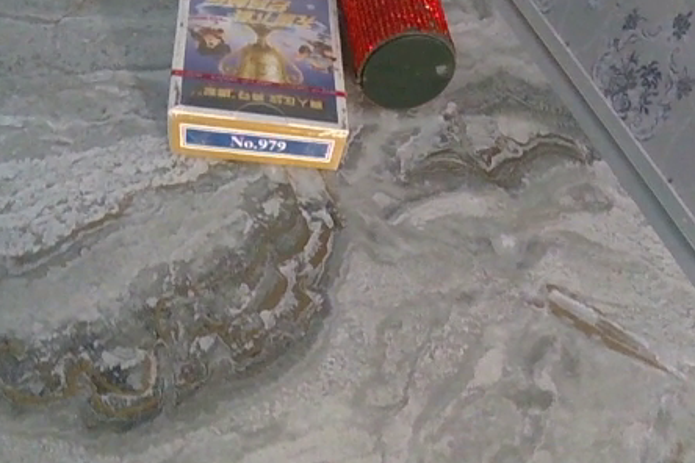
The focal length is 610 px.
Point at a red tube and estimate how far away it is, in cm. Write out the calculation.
Pixel: (388, 3)
Edges: (343, 27), (440, 3)
Apparent size = sqrt((440 - 343)^2 + (27 - 3)^2) = 100 px
Physical size: about 3.8 cm
Depth = focal length * physical size / apparent size = 610 * 3.8 / 100 = 23.2 cm
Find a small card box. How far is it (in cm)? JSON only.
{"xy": [259, 58], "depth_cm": 21.7}
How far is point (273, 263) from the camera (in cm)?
19.8
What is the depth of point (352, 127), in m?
0.238
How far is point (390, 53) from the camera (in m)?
0.222
